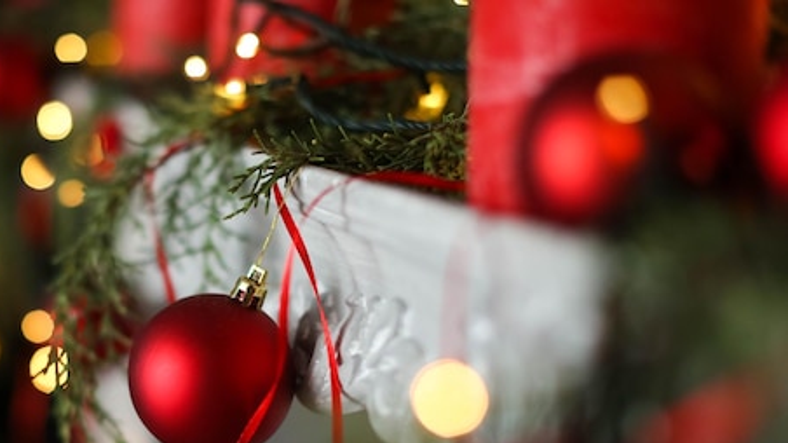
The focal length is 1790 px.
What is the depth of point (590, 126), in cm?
52.6
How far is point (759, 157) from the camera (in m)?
0.536
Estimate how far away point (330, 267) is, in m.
0.672
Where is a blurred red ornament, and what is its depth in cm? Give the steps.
Pixel: (619, 136)
Edges: (522, 173), (717, 102)
Size in the image = √((717 − 522)² + (173 − 102)²) = 208 px
Real size ≈ 6.1 cm
Distance = focal length × real size / size in the image = 1790 × 6.1 / 208 = 52.5 cm
